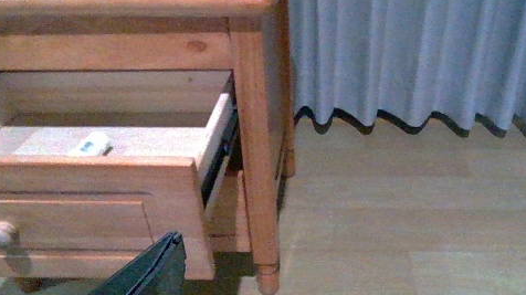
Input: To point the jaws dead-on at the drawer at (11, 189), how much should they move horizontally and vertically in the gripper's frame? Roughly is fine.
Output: left 11 inches, then down 6 inches
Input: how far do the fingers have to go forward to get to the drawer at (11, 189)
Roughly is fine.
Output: 9 inches
